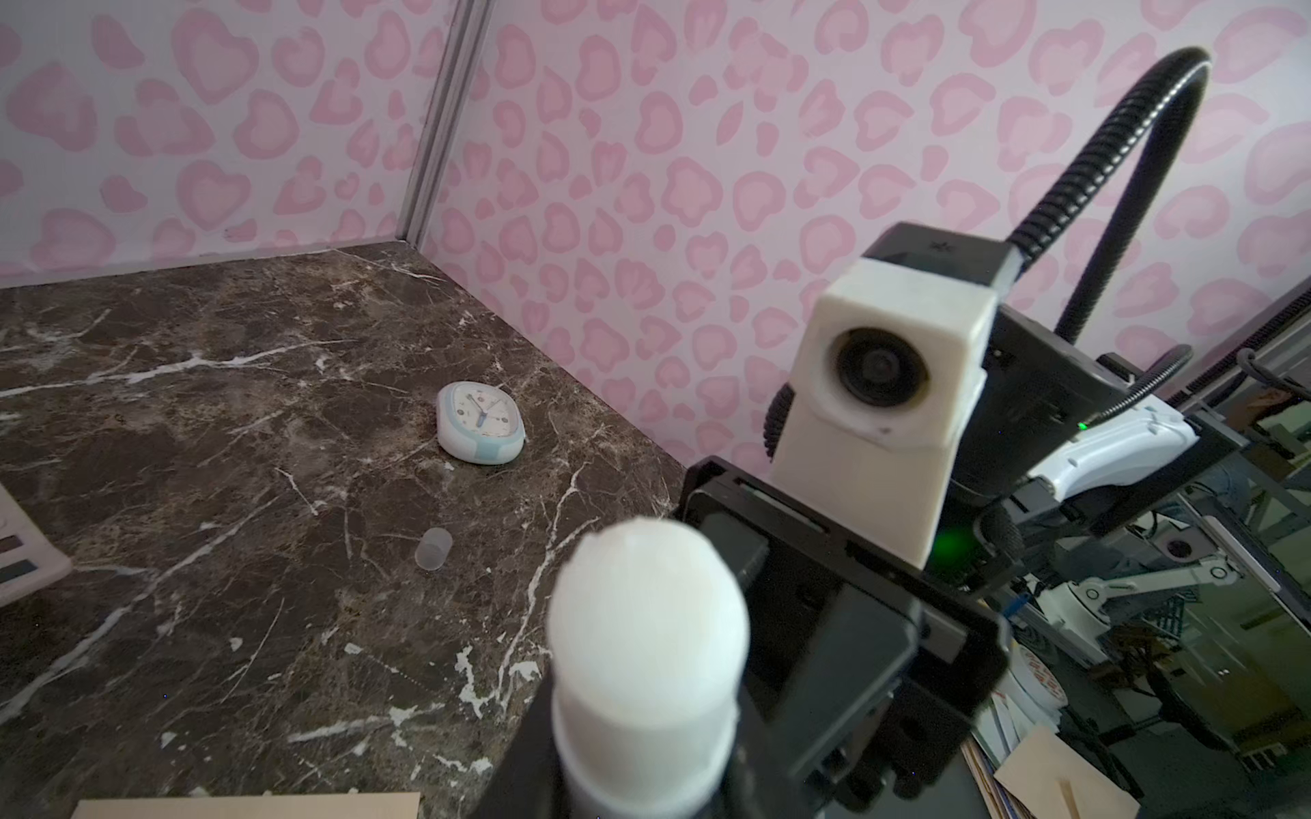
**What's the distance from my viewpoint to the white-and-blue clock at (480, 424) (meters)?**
approximately 0.507 meters

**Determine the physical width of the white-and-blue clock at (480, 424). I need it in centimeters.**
approximately 9.1 centimeters

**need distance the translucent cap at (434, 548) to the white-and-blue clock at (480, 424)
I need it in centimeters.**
approximately 14.4 centimeters

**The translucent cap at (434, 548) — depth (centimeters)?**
approximately 40.1 centimeters

